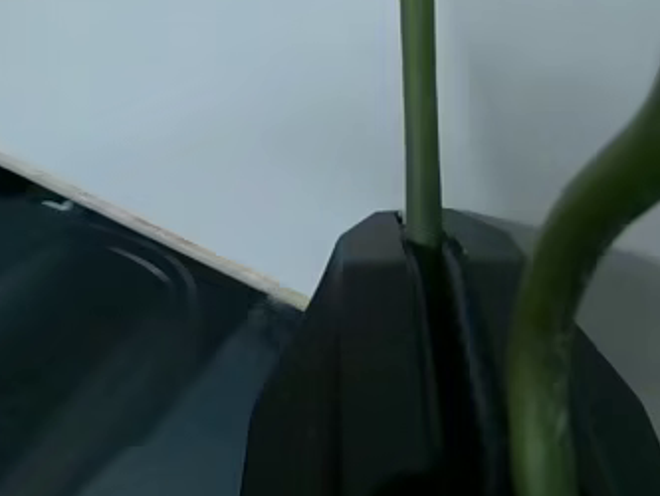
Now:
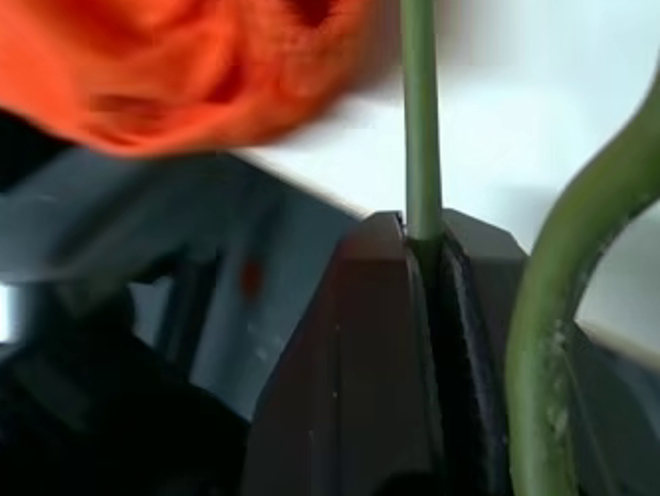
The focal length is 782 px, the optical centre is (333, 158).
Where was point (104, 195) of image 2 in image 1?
out of view
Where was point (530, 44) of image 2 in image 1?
out of view
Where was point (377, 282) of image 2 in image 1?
on the gripper
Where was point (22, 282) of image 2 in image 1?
out of view
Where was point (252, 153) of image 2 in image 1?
out of view
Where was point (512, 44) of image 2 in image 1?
out of view
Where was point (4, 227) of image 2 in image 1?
out of view
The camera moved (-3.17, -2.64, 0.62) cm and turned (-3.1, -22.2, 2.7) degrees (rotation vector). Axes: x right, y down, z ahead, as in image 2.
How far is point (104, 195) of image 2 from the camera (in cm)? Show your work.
In image 1: out of view, so can't triangulate
Depth ≈ 41.7 cm
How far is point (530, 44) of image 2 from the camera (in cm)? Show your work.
In image 1: out of view, so can't triangulate
Depth ≈ 13.9 cm
